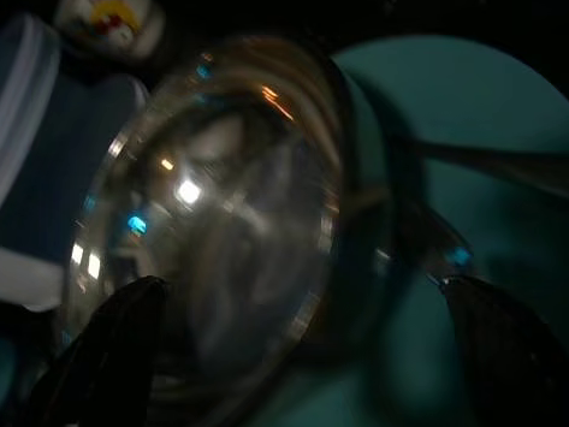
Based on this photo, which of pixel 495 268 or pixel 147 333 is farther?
pixel 495 268

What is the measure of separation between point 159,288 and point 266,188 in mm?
99

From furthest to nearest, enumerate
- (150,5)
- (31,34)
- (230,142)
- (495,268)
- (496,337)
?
1. (150,5)
2. (31,34)
3. (230,142)
4. (495,268)
5. (496,337)

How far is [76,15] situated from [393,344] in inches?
15.93

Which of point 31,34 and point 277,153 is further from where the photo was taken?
point 31,34

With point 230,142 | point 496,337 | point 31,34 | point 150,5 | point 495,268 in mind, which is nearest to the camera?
point 496,337

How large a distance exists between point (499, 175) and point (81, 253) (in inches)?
7.26

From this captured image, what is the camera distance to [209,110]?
0.707ft

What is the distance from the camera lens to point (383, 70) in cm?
22.2

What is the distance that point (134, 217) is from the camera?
0.757ft

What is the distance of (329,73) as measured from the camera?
0.16m

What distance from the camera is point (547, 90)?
170 millimetres

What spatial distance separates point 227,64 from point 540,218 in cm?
13.1

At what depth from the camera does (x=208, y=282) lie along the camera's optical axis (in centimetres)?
21.0

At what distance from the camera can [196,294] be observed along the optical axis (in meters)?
0.21

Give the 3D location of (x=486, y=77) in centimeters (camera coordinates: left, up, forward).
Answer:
(-7.6, 5.2, 18.7)

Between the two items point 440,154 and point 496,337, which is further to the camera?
point 440,154

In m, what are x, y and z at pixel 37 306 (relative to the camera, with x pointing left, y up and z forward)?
(0.210, -0.079, 0.408)

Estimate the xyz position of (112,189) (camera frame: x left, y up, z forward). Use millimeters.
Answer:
(83, 12, 233)

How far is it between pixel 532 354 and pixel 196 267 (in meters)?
0.16

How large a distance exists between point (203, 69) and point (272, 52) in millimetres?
40

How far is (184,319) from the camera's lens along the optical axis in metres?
0.21

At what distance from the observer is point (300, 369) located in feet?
0.43
